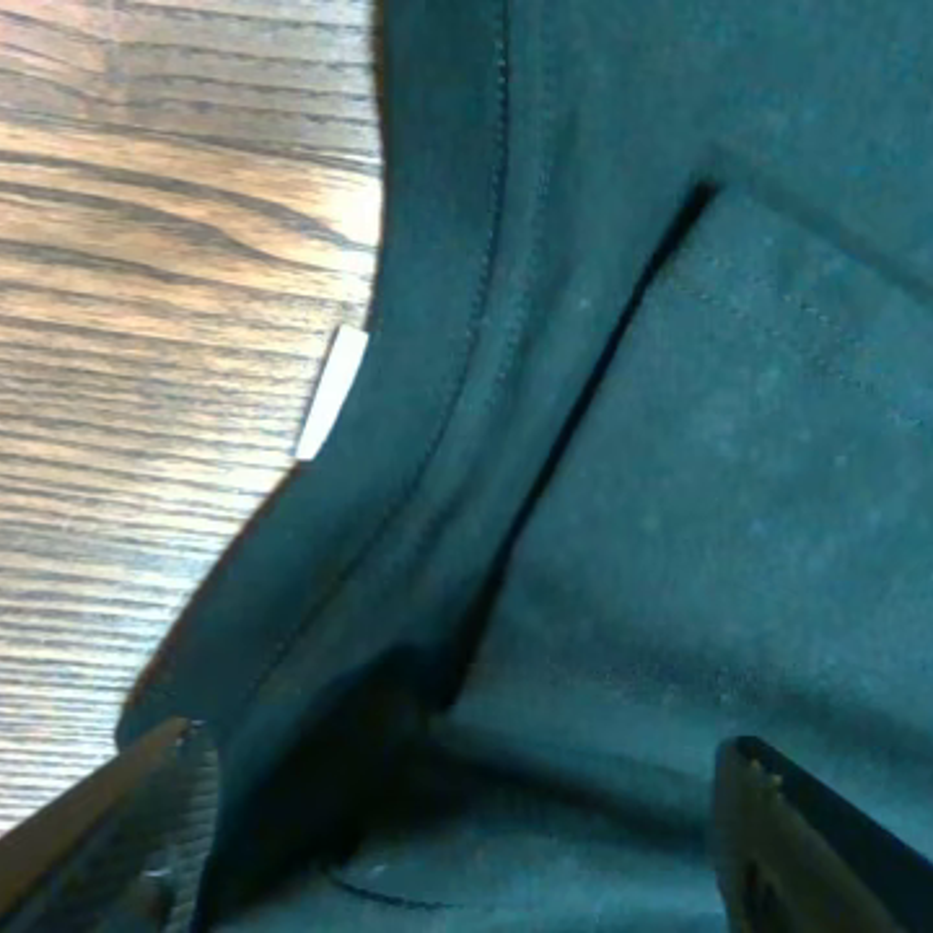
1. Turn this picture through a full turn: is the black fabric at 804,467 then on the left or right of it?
Right.
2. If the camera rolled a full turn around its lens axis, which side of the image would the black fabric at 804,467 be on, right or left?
Right.
